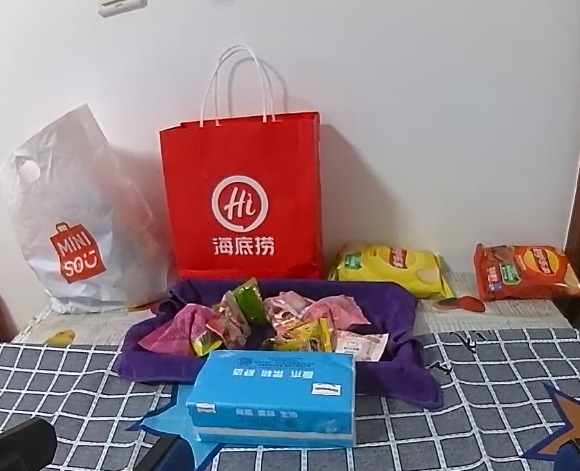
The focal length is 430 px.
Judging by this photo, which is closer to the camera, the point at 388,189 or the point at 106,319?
the point at 106,319

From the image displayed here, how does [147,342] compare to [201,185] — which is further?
[201,185]

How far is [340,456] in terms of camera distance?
13.78 inches

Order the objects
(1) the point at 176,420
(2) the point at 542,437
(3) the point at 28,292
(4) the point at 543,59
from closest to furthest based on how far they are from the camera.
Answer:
(2) the point at 542,437
(1) the point at 176,420
(4) the point at 543,59
(3) the point at 28,292

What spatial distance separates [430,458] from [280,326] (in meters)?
0.234

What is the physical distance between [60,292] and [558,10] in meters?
0.938

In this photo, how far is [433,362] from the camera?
0.468 m

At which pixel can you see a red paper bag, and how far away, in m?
[242, 200], 0.611 m

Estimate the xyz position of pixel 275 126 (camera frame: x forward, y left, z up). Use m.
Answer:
(0.563, 0.023, 0.147)

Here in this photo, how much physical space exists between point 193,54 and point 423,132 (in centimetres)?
38.9

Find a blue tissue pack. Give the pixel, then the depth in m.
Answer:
(273, 400), 0.356 m

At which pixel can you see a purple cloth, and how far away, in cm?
(159, 362), 45.9 cm

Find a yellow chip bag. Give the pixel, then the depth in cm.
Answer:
(391, 269), 64.0 cm

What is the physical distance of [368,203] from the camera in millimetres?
704

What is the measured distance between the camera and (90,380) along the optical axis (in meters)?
0.475

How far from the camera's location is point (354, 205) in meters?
0.708

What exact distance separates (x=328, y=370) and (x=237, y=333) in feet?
0.515

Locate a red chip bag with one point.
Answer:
(529, 270)

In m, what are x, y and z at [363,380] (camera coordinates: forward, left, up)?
(0.427, -0.075, -0.152)

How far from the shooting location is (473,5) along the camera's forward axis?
56.0cm

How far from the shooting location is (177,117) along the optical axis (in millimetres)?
679

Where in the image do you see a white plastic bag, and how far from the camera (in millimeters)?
(76, 214), 587 millimeters

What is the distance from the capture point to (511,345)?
18.91 inches
